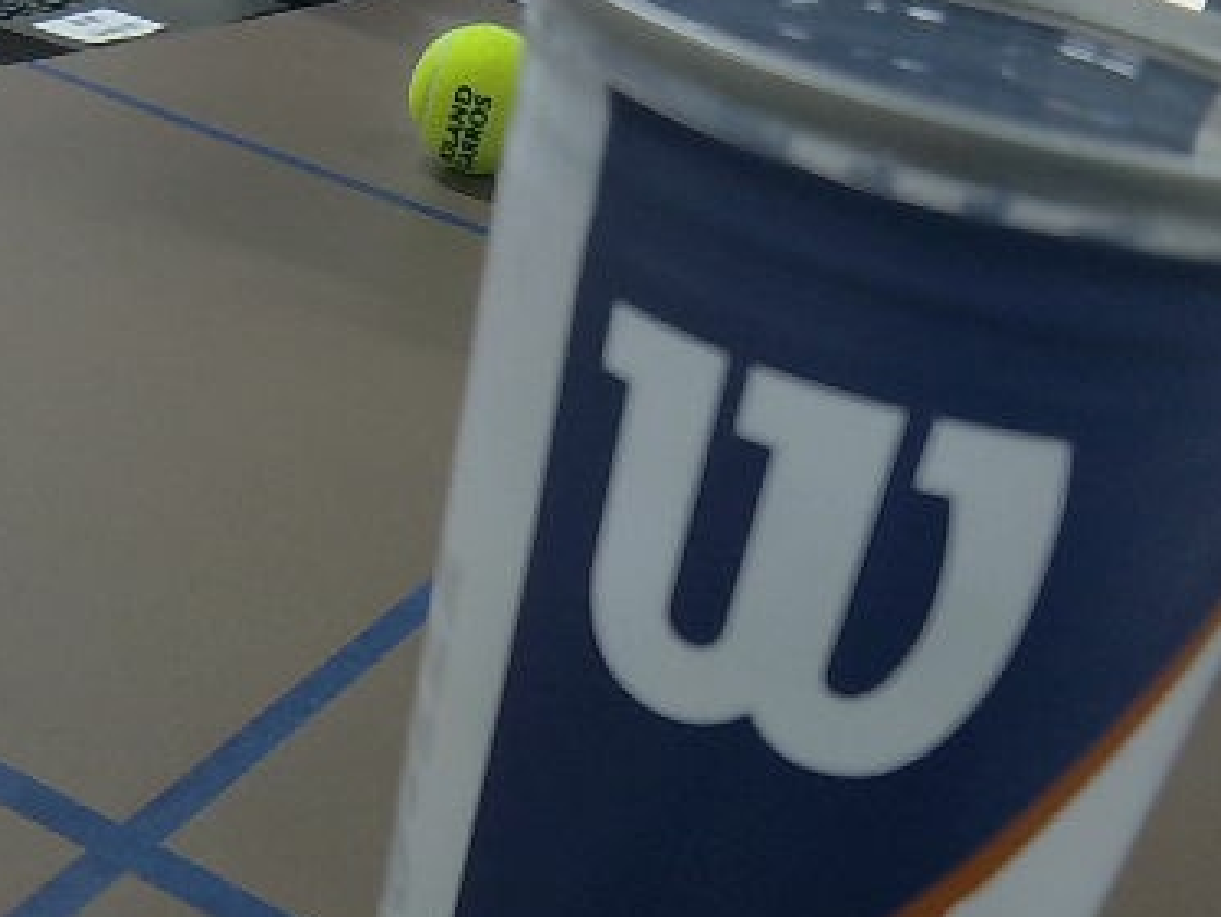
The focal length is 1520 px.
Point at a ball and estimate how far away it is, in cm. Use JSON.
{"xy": [466, 76], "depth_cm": 70.0}
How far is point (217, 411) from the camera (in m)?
0.490
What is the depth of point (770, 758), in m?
0.120
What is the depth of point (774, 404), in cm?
10.6
